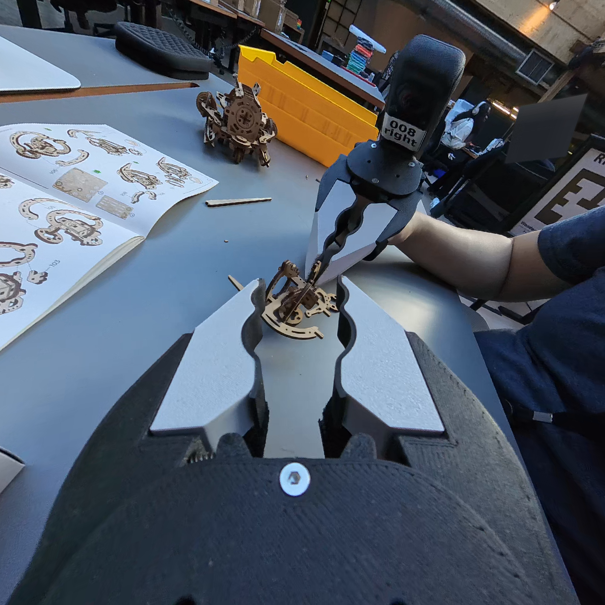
(1) What depth does the camera see the point at (420, 81) at, in meters?
Solution: 0.175 metres
(2) Would you say the point at (153, 144) or the point at (64, 327) is farther from the camera?
Solution: the point at (153, 144)
(3) Depth to the point at (146, 110), please. (in meters)
Solution: 0.368 metres
(4) What's the distance to the point at (277, 79) from the camera position, in meters?
Solution: 0.449 metres
